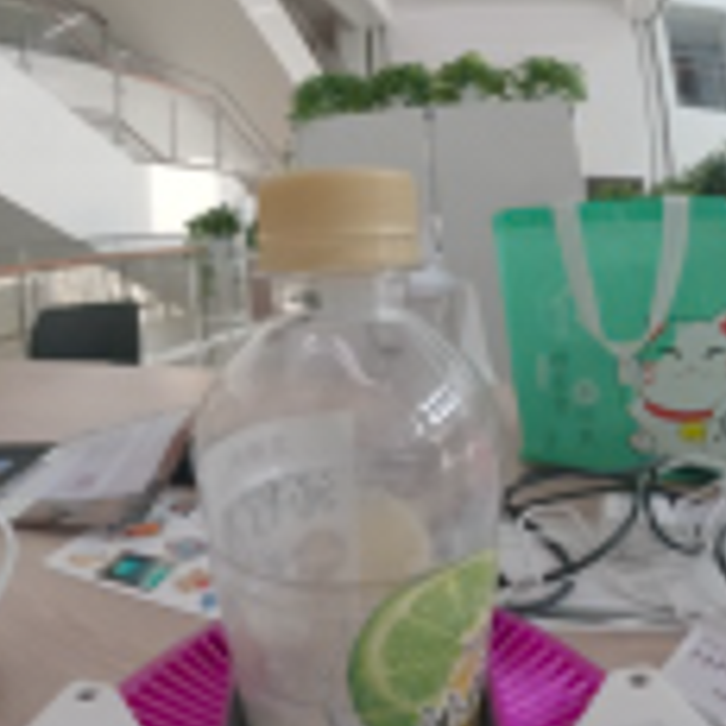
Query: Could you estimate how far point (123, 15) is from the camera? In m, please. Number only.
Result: 4.778
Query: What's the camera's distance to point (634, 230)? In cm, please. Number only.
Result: 42.2
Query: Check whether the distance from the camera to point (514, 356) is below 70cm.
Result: Yes
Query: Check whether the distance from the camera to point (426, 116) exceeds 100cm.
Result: Yes
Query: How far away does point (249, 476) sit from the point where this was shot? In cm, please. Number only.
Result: 8.9
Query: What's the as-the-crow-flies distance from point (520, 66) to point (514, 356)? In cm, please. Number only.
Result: 284.8
